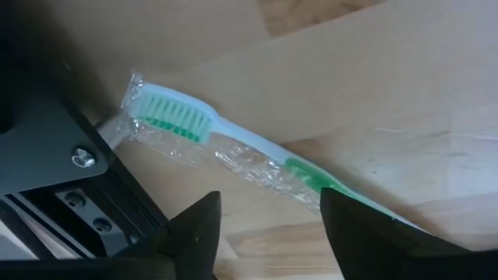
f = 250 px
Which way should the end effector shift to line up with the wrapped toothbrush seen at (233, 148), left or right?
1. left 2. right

1

